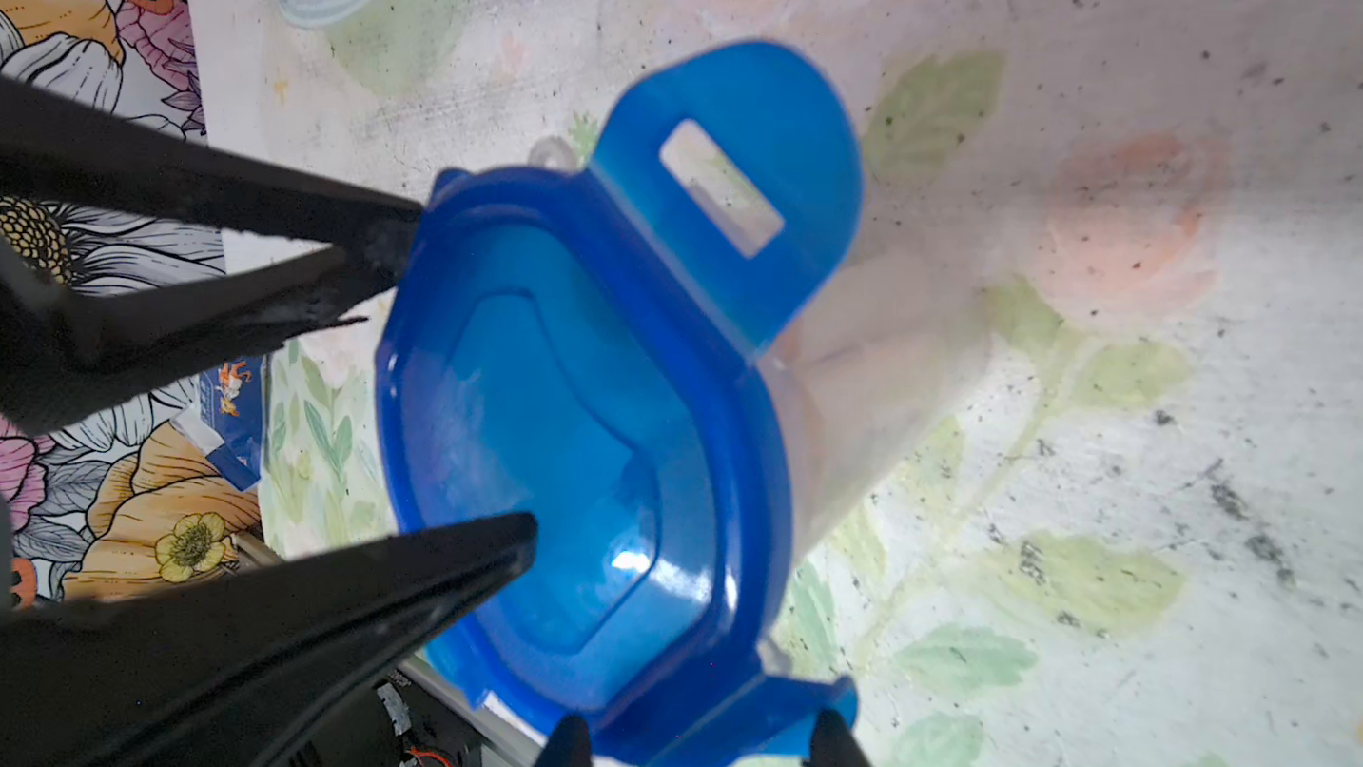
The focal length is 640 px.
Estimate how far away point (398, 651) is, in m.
0.095
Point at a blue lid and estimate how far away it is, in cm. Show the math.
Location: (588, 317)
Edge pixels: (612, 756), (622, 98)
Size in pixels = sqrt((622 - 612)**2 + (756 - 98)**2) = 658 px
Physical size ~ 9.5 cm
Depth = focal length * physical size / size in pixels = 640 * 9.5 / 658 = 9.2 cm
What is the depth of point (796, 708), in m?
0.097
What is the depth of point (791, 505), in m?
0.090
